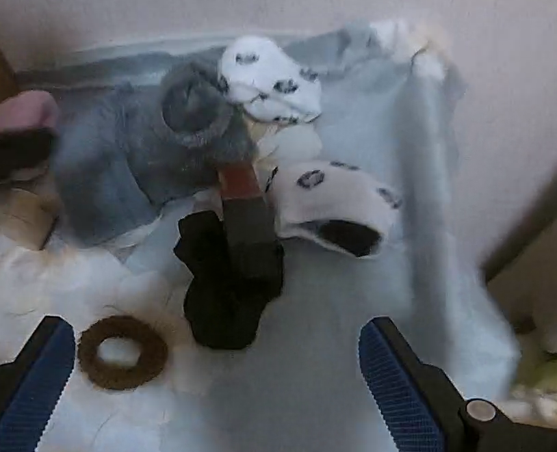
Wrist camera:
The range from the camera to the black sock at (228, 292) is 19.5 cm.
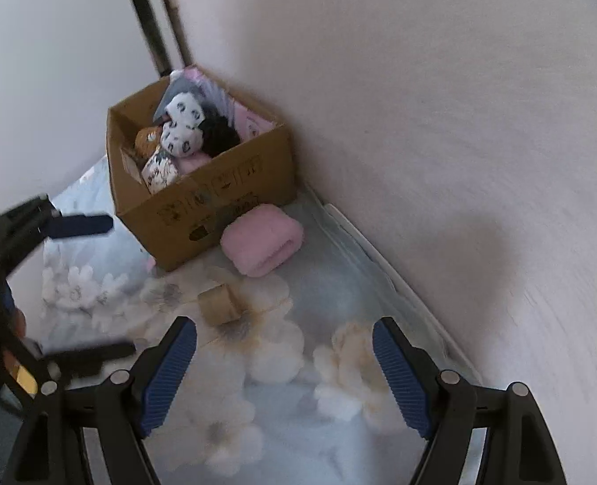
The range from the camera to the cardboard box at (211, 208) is 24.9 cm.
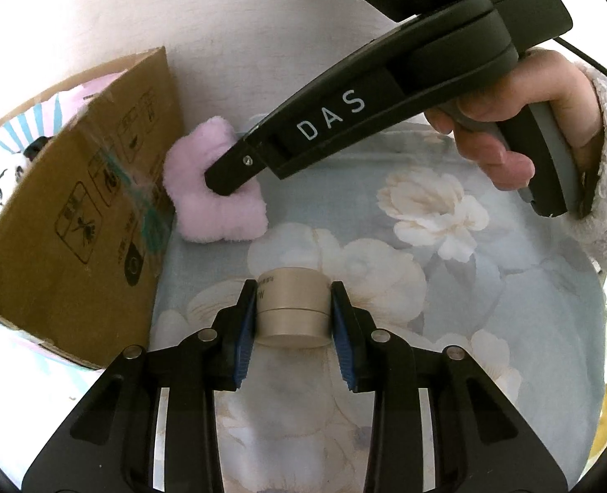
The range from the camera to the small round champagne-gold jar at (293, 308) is 10.8 cm.
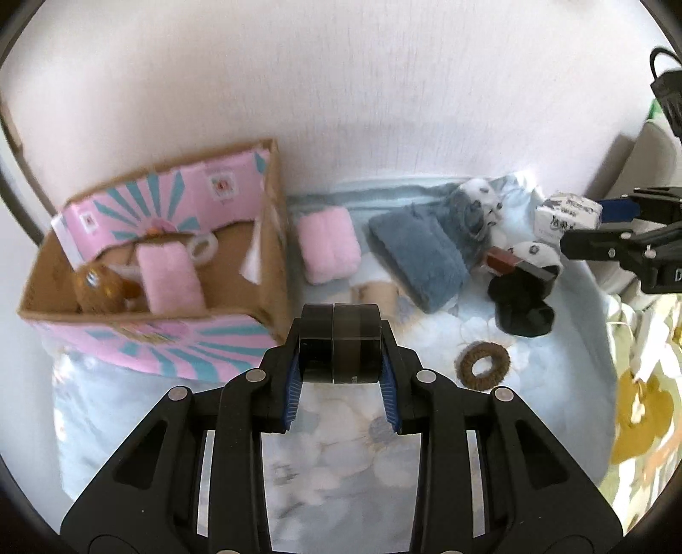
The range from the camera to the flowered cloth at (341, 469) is 16.2 cm.
